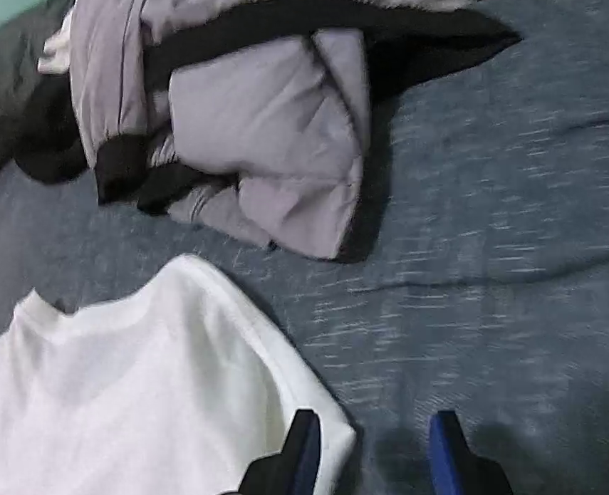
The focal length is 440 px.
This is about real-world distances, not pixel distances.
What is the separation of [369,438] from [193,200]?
195mm

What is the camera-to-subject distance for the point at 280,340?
18.0cm

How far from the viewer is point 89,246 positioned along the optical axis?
334mm

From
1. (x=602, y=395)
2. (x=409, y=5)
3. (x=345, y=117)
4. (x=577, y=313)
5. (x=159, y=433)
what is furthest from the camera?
(x=409, y=5)

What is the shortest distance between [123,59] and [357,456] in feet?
1.026

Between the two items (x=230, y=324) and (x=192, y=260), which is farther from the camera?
(x=192, y=260)

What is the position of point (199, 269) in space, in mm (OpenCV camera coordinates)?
(-55, 10, 225)

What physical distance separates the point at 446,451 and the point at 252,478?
0.152 ft

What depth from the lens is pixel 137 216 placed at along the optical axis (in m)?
0.321

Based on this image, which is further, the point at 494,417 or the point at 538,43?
the point at 538,43

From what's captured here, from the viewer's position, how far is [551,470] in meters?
0.110

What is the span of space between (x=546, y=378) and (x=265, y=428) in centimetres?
10.7

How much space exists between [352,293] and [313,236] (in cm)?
3.6

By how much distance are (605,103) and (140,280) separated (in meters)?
0.293

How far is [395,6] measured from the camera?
0.263 m

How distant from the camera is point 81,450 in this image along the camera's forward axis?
20.1 centimetres

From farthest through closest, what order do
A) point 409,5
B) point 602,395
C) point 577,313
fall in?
point 409,5
point 577,313
point 602,395

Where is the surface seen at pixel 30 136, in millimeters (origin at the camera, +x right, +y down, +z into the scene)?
(-344, -149, 457)

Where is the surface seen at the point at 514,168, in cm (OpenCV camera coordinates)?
(9.8, -4.0, 18.9)

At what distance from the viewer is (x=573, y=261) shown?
0.149 m

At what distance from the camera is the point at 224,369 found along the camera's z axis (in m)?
0.185

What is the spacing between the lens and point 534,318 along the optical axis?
0.144m

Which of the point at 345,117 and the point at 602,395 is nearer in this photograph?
the point at 602,395
